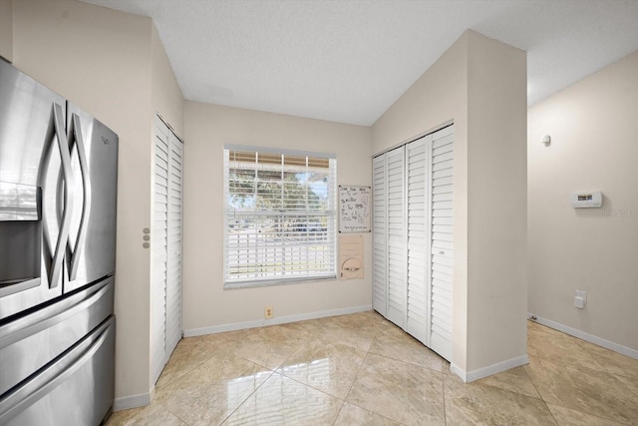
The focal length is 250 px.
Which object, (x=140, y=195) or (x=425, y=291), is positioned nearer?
(x=140, y=195)

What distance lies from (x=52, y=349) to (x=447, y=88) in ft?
9.50

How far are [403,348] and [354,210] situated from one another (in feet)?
5.13

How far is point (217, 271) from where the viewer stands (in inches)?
102

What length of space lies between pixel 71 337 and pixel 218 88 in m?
2.16

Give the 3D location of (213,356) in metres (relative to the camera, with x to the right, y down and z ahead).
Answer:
(-0.92, 1.25, 2.15)

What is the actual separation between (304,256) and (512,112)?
2400mm

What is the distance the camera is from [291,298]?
112 inches

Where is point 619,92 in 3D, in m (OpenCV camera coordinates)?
(2.66, -1.07, 2.19)

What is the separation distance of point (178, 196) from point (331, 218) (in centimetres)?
167

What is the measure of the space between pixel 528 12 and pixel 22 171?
296cm

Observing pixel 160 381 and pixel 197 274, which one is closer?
pixel 160 381

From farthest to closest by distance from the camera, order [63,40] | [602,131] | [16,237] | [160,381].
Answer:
[602,131] > [160,381] > [63,40] > [16,237]

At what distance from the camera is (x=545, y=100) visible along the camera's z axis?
8.99 feet

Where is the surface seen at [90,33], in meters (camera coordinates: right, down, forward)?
(-1.39, -1.09, 1.50)

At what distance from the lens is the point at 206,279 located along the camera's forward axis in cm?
255

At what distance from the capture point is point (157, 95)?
172 centimetres

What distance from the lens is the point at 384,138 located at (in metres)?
2.93

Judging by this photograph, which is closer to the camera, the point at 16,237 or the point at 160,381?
the point at 16,237

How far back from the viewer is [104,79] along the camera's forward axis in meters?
1.52

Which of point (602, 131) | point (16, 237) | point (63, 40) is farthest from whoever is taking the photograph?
point (602, 131)

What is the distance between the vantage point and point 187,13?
1642mm

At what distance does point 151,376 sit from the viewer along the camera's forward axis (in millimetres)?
1626
